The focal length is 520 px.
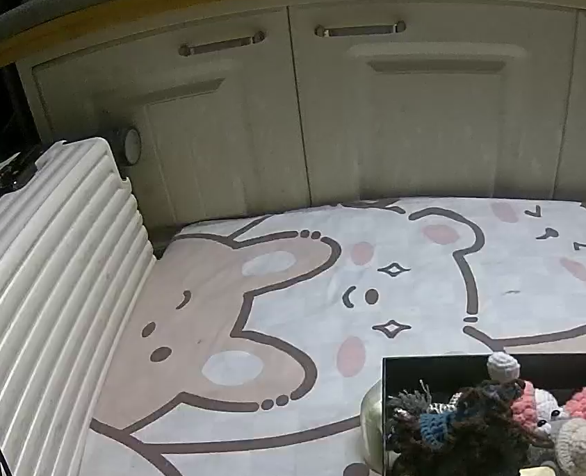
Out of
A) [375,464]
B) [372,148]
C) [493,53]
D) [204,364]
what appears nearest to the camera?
[375,464]

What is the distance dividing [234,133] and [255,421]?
0.392 m

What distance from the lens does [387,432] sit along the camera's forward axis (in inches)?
13.55

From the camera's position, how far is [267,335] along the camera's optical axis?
1.746 ft

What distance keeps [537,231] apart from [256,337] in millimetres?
385

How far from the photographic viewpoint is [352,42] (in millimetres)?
608

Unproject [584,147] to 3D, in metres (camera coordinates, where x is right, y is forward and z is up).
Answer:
(0.396, 0.646, 0.149)

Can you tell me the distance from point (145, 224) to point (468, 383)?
54.1 centimetres

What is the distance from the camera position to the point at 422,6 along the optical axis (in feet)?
1.875

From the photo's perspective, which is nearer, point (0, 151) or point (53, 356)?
point (53, 356)

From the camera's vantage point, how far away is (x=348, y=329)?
0.517 metres

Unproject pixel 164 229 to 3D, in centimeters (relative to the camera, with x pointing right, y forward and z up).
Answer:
(-19.1, 76.4, 1.8)

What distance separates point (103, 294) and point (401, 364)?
0.352m

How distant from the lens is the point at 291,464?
1.296 feet

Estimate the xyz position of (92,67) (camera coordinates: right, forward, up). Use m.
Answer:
(-0.268, 0.634, 0.239)

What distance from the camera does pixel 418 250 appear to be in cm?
61.8

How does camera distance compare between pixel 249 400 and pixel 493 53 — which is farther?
pixel 493 53

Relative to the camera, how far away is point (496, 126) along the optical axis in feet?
2.129

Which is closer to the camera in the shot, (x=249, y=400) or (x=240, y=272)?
(x=249, y=400)

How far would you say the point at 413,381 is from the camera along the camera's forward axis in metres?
0.396

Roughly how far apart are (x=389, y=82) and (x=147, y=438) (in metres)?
0.494

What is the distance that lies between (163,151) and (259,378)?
369mm

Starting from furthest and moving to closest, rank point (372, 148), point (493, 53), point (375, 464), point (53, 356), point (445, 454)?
point (372, 148), point (493, 53), point (53, 356), point (375, 464), point (445, 454)
